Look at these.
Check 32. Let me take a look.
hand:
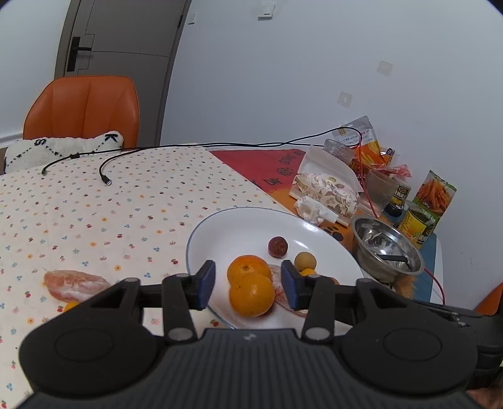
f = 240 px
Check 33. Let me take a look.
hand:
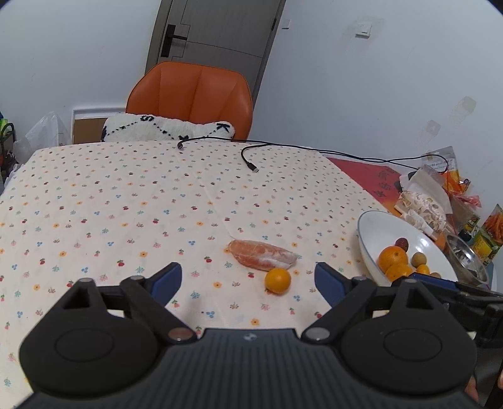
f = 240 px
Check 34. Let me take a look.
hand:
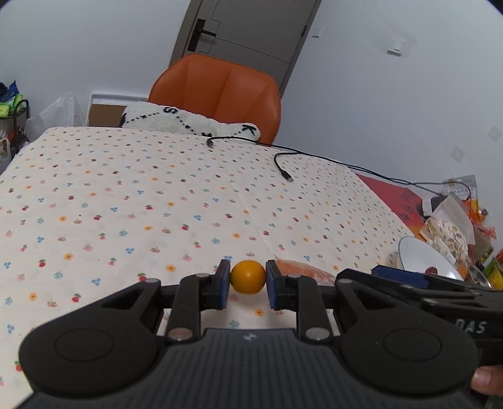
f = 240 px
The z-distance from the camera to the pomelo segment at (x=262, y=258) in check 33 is 230 millimeters.
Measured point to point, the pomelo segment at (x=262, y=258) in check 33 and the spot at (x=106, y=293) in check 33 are 165 millimeters apart.
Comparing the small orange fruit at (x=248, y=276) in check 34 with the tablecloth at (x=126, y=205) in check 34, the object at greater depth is the tablecloth.
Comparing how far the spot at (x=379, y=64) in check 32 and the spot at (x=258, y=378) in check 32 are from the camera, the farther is the spot at (x=379, y=64) in check 32.
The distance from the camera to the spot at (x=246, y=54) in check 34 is 1364 millimeters.
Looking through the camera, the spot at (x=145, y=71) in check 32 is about 1331 millimeters away.
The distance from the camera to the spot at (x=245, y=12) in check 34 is 1145 millimeters.
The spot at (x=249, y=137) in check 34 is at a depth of 736 millimeters.
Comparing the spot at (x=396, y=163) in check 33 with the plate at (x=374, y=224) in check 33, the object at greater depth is the spot at (x=396, y=163) in check 33.
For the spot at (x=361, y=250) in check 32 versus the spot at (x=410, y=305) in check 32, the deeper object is the spot at (x=361, y=250) in check 32.
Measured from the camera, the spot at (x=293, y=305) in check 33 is 211 millimeters away.
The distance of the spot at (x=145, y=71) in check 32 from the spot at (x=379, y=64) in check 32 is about 1475 millimeters.
